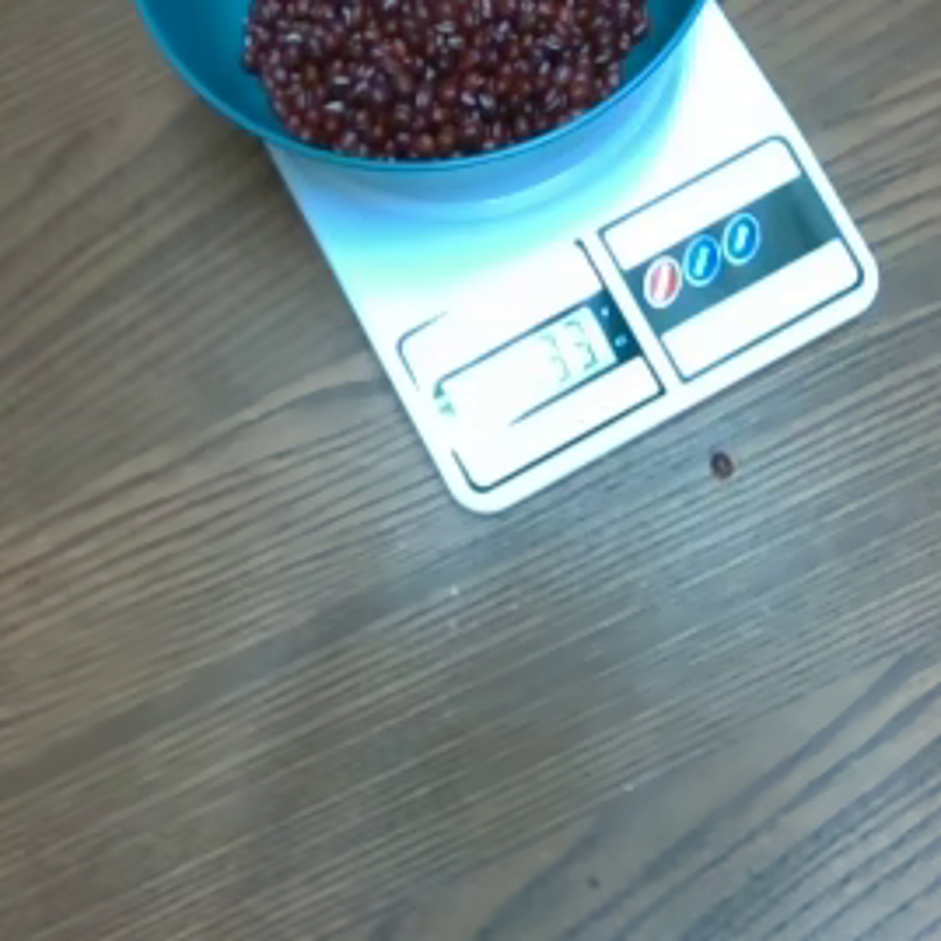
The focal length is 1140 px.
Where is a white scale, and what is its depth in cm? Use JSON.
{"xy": [578, 288], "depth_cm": 36.1}
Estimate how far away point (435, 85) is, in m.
0.33
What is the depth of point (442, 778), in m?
0.35
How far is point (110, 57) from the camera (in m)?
0.41
